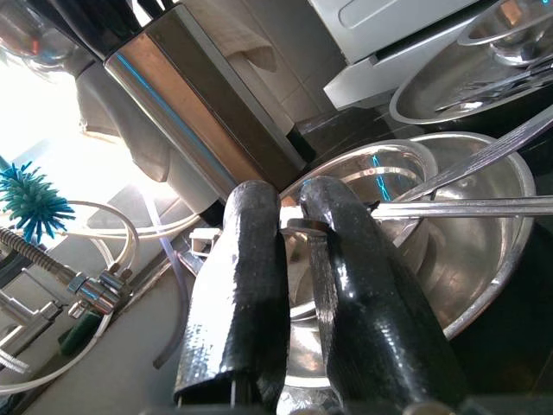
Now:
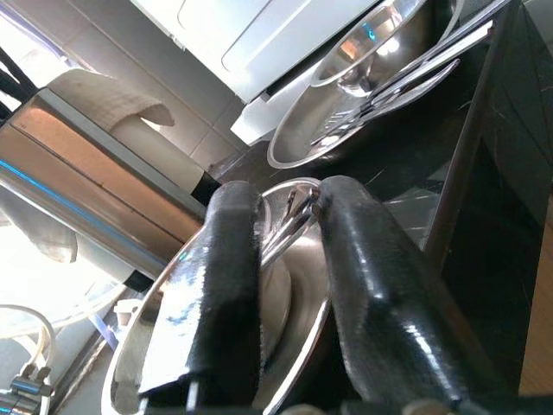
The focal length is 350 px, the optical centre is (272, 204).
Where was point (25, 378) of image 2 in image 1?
[111, 274]
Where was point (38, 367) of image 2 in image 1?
[123, 268]
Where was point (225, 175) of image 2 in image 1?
[312, 133]
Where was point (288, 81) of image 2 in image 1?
[405, 46]
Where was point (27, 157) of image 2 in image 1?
[152, 68]
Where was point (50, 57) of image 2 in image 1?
out of view
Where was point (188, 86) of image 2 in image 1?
[289, 37]
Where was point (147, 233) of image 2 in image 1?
[243, 166]
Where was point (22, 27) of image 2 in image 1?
out of view
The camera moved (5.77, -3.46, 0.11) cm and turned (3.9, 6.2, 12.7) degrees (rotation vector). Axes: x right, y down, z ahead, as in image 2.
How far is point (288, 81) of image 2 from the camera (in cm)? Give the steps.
In image 1: (405, 46)
Lens distortion: small
Corrected for the turn = (405, 46) rotated by (-3.9, -6.2, -12.7) degrees = (328, 58)
Disparity in x = 328 − 288 = 40 px
Pixels from centre = 328 − 272 = 56 px
Depth = (focal length × move right − pixels from centre × move ahead) / disparity = (350 × 5.77 − 56 × 0.11) / 40 = (2019.5 − 6.16) / 40 = 2013.34 / 40 = 50.3 cm
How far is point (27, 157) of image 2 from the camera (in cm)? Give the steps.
In image 1: (152, 68)
Lens distortion: small
Corrected for the turn = (152, 68) rotated by (-3.9, -6.2, -12.7) degrees = (86, 123)
Disparity in x = 86 − 27 = 59 px
Pixels from centre = 86 − 272 = -186 px
Depth = (focal length × move right − pixels from centre × move ahead) / disparity = (350 × 5.77 − (-186) × 0.11) / 59 = (2019.5 − (-20.46)) / 59 = 2039.96 / 59 = 34.6 cm
